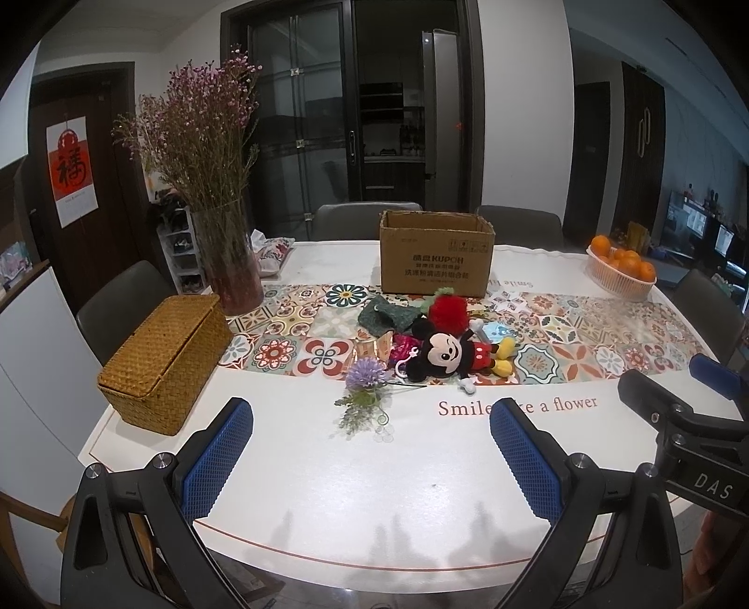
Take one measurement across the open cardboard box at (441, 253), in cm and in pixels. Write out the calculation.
Real span ≈ 23.4 cm
Edges: (379, 250), (492, 257)
Span in pixels = sqrt((492 - 379)^2 + (257 - 250)^2) = 113 px
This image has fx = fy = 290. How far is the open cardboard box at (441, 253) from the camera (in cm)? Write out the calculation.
Depth = focal length * real span / span in pixels = 290 * 23.4 / 113 = 60.1 cm
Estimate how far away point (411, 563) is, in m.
0.217
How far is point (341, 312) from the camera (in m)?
0.587
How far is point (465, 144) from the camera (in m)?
1.466
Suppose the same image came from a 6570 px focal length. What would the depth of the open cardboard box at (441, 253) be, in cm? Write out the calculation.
Depth = focal length * real span / span in pixels = 6570 * 23.4 / 113 = 1360.5 cm
